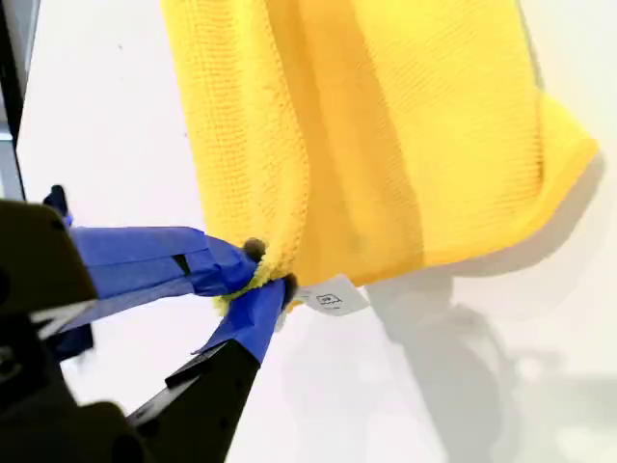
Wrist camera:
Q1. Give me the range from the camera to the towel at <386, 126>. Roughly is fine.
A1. It's 18 cm away.

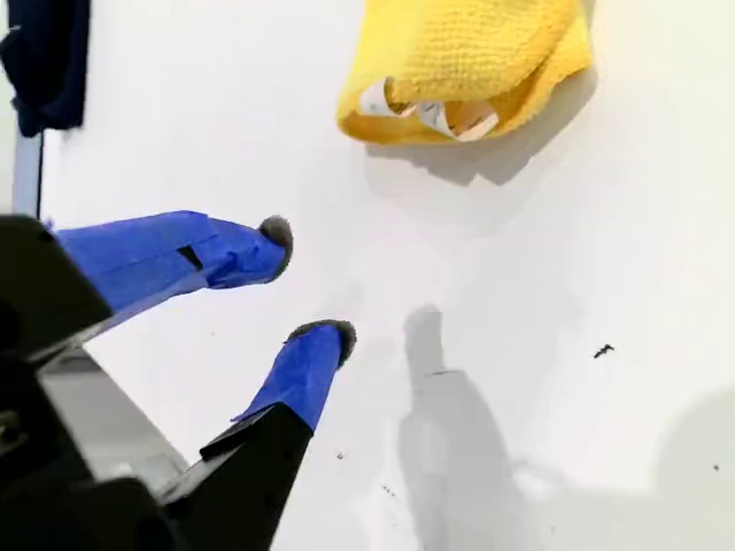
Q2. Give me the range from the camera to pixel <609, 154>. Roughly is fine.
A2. It's 16 cm away.

